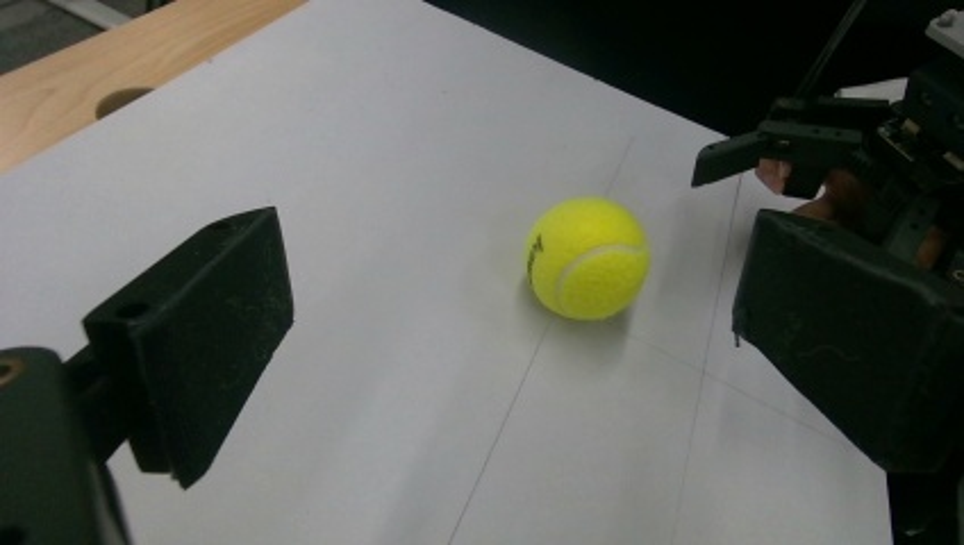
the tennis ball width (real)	6.2 cm
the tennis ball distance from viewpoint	24.3 cm
